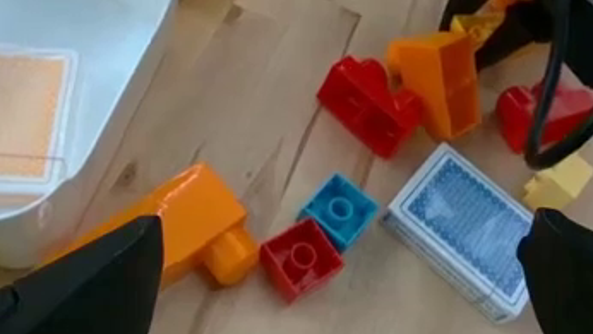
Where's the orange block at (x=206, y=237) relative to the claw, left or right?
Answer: Left.
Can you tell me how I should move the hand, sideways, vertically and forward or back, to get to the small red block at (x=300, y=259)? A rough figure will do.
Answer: Left: 1 cm, down: 10 cm and forward: 16 cm.
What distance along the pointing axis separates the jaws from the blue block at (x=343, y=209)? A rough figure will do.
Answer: Approx. 18 cm.
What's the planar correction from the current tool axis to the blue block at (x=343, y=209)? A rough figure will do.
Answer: Right: 2 cm and down: 9 cm.
